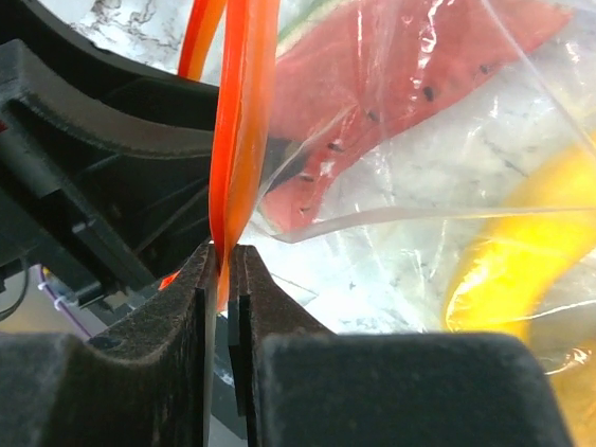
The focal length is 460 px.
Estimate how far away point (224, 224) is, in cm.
14.3
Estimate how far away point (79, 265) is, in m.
0.155
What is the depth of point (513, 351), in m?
0.033
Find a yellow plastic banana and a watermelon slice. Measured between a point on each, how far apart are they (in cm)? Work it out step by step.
Yellow plastic banana: pixel (526, 248), depth: about 17.0 cm
Watermelon slice: pixel (395, 43), depth: about 19.3 cm
Offset across the image: about 9.4 cm
Depth offset = 19.3 - 17.0 = 2.3 cm
Straight-line distance = sqrt(offset across the image^2 + depth offset^2) = sqrt(9.4^2 + 2.3^2) = 9.7 cm
